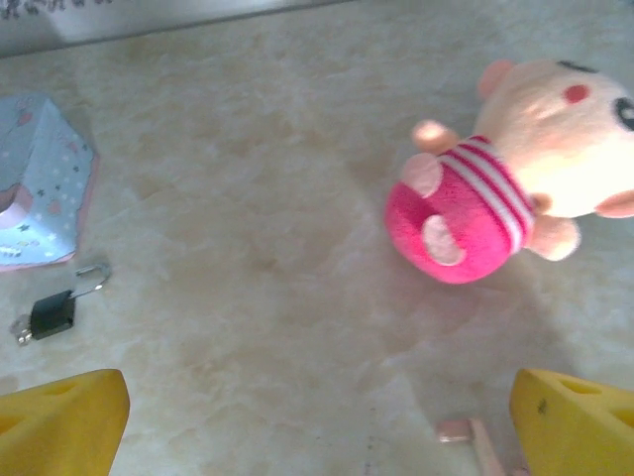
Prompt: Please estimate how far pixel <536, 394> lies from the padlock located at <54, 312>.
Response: 32.4cm

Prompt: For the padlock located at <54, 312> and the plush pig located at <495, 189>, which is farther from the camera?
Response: the padlock

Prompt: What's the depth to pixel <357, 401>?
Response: 24.8cm

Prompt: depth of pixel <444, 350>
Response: 25.7cm

